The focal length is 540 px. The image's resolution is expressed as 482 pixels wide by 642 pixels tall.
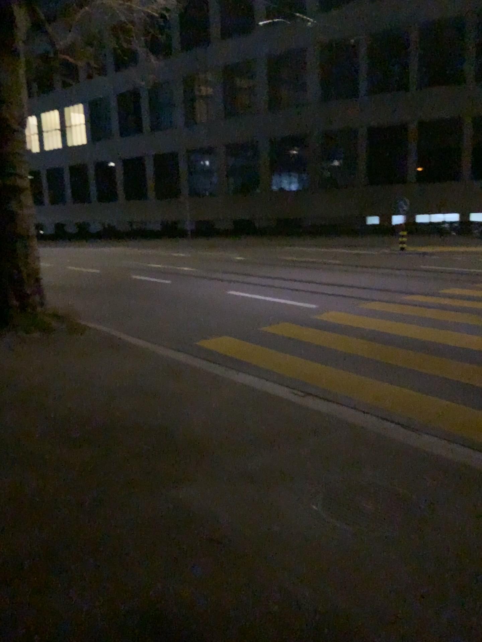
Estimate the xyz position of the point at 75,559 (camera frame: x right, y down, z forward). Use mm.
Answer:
(-782, 1167, 2559)

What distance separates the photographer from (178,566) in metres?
2.47

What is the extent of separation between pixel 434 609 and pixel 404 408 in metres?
2.53

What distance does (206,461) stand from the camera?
361cm

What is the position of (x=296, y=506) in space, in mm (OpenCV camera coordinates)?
(313, 1072, 2994)

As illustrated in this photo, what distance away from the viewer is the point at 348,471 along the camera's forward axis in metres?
3.45

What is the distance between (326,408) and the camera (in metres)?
4.71

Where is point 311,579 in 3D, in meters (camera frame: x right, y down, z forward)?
(0.31, 1.16, 2.36)

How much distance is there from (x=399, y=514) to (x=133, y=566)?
1420 mm

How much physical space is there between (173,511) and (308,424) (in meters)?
1.68

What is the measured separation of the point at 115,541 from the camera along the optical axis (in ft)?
8.82

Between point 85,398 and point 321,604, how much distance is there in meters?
3.27

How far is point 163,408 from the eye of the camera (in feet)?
15.5

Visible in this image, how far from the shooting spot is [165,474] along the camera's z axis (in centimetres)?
343

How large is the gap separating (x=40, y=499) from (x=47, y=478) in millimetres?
257

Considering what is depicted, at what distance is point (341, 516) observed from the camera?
289 cm

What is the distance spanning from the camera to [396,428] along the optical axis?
4195 millimetres
